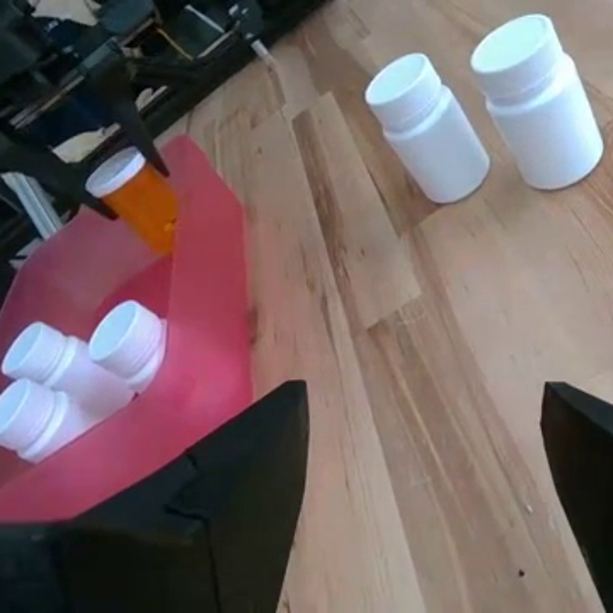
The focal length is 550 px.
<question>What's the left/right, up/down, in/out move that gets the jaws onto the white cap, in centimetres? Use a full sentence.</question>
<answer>The three-part move needed to put the fingertips on the white cap is 18.7 cm to the left, 1.2 cm up and 27.6 cm forward.</answer>
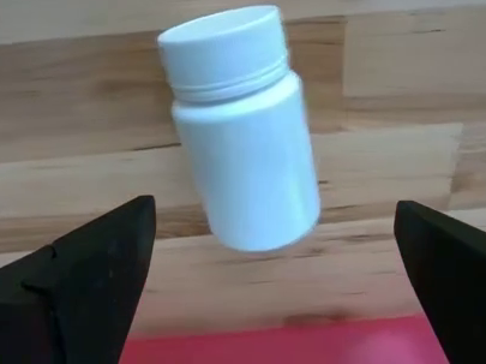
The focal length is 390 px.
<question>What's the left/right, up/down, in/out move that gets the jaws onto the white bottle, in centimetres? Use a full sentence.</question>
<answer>The three-part move needed to put the fingertips on the white bottle is 1.1 cm to the left, 2.6 cm up and 0.5 cm forward.</answer>
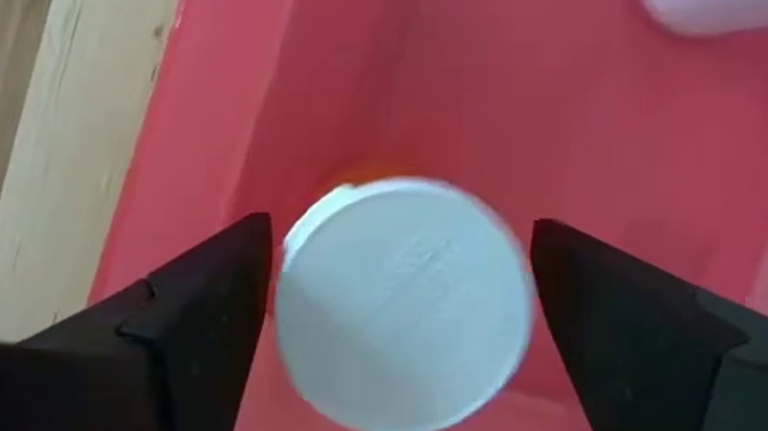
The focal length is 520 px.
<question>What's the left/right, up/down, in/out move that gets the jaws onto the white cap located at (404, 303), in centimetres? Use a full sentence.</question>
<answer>The three-part move needed to put the fingertips on the white cap located at (404, 303) is 0.3 cm to the left, 0.0 cm down and 2.0 cm back.</answer>
